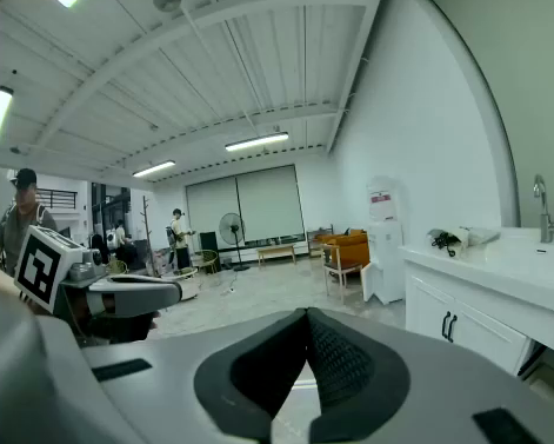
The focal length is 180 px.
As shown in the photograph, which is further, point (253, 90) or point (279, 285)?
point (279, 285)

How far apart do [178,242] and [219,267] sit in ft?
3.900

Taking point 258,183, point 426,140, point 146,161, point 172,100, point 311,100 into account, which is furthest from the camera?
point 258,183

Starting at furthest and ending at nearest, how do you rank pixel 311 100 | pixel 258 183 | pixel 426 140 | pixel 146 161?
pixel 258 183 > pixel 146 161 > pixel 311 100 > pixel 426 140

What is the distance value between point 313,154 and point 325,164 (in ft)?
1.232

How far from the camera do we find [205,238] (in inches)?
166.75

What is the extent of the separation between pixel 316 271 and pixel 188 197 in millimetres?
3732

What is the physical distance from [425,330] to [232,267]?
168.48 inches

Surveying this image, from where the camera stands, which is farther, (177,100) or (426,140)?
(177,100)

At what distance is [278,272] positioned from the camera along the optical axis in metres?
3.538

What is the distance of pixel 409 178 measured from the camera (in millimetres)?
1253

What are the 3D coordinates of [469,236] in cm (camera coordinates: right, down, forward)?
(83.8, 6.5, 51.1)

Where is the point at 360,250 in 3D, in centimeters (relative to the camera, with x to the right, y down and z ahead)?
(112.5, 39.1, 223.0)

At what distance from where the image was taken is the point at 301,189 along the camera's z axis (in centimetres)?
423.0

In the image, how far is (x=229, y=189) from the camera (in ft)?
14.642

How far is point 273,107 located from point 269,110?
3.45 inches

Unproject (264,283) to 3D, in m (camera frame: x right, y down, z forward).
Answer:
(-0.239, 1.058, 3.028)

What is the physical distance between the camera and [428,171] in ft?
3.266

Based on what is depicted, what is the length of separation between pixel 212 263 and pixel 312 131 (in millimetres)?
3727

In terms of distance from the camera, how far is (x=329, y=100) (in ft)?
8.278

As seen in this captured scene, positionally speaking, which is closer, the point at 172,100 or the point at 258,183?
the point at 172,100

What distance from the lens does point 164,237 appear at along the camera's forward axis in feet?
15.148

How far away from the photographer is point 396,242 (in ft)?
4.923
